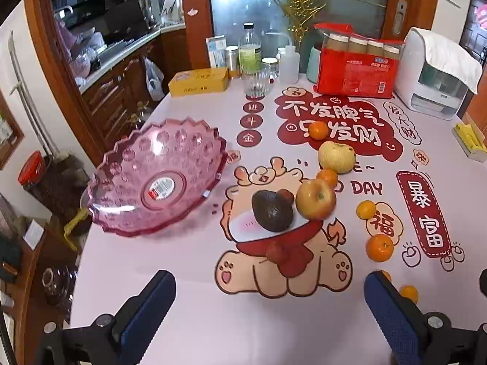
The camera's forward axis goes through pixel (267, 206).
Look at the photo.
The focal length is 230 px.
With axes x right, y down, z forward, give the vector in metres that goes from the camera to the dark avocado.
(0.006, 0.004, 0.322)
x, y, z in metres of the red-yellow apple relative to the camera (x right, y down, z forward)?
(0.072, -0.014, 0.331)
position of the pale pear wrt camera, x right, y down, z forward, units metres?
(0.125, -0.093, 0.383)
